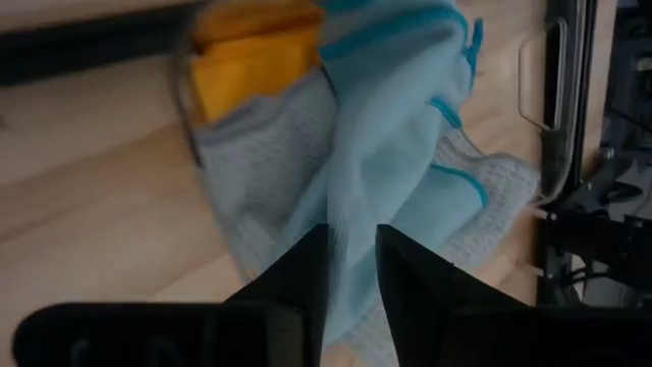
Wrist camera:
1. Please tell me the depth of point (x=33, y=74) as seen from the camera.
about 5.8 inches
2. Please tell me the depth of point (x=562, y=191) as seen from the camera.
about 18.9 inches
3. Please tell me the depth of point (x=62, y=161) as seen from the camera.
about 6.5 inches
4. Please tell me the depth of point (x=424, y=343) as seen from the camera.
about 2.7 inches
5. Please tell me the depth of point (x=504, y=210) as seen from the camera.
about 8.8 inches
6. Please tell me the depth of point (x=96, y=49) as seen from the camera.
about 6.1 inches
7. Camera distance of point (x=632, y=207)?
about 21.6 inches
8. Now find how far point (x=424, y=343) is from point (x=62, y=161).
about 7.4 inches
